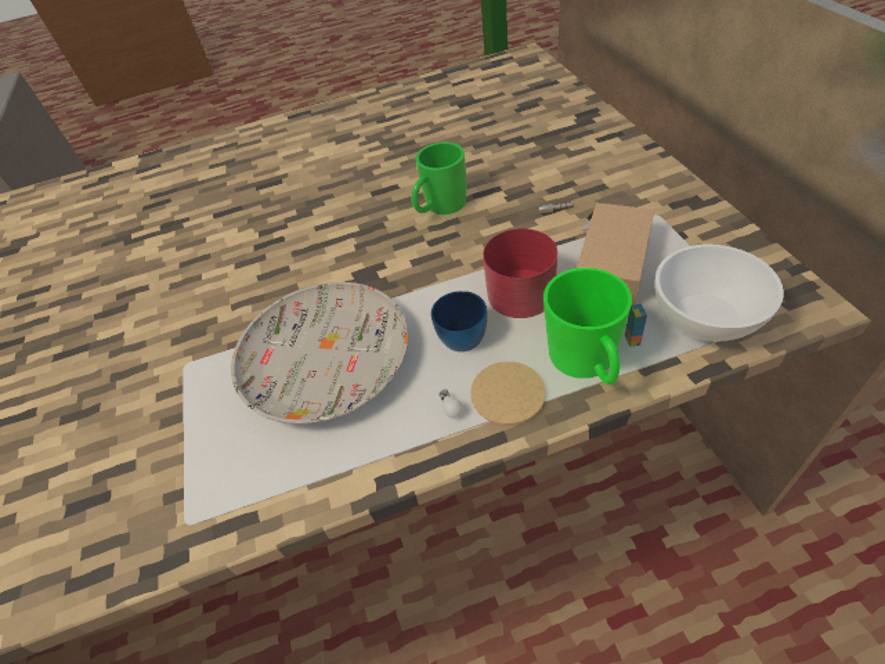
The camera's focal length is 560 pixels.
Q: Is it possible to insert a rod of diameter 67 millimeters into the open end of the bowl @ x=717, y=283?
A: yes
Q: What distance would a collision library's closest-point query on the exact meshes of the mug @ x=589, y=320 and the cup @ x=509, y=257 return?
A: ~33 millimeters
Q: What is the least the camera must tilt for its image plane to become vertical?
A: ~49°
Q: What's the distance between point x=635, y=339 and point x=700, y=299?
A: ~115 millimeters
